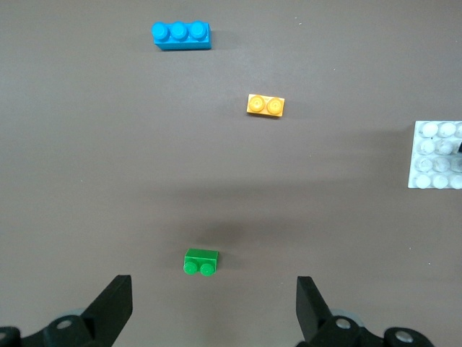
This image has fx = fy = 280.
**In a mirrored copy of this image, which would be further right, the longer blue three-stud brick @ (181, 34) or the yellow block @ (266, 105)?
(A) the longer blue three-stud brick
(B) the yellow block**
(A) the longer blue three-stud brick

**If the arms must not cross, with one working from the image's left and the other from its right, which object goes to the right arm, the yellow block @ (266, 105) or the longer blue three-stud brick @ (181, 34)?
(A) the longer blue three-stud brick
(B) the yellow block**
(B) the yellow block

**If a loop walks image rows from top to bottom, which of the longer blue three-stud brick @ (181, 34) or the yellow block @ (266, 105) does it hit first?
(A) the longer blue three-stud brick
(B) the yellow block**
(A) the longer blue three-stud brick

